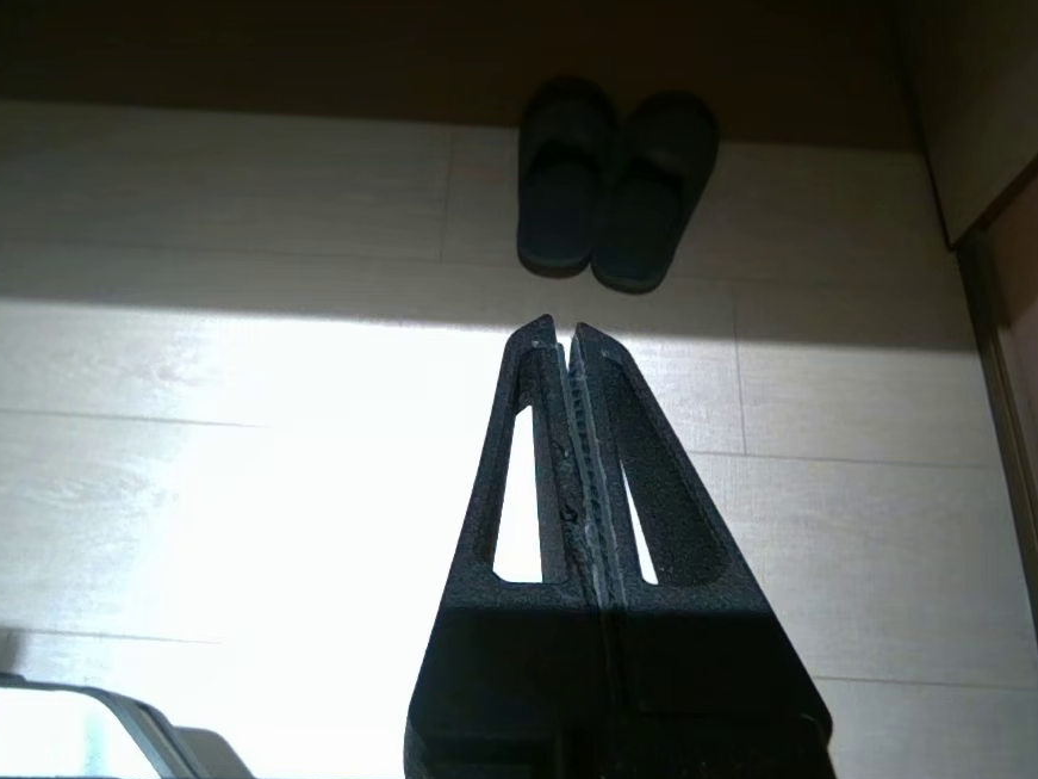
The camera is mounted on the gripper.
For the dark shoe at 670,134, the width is 9.6cm.
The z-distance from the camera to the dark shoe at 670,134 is 82.7cm.
